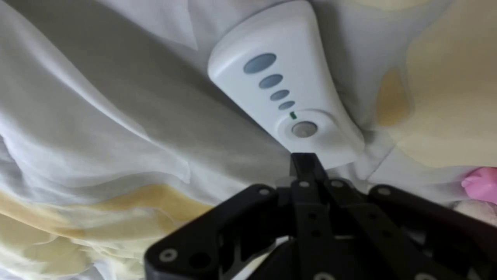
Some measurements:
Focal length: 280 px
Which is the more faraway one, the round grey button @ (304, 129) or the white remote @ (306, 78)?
round grey button
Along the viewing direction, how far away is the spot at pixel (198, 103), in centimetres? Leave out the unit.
17.6
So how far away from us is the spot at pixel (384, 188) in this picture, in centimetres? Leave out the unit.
12.1
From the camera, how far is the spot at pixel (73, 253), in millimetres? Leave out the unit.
412
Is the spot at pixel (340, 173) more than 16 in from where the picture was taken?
No.
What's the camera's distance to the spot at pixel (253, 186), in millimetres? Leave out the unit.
122
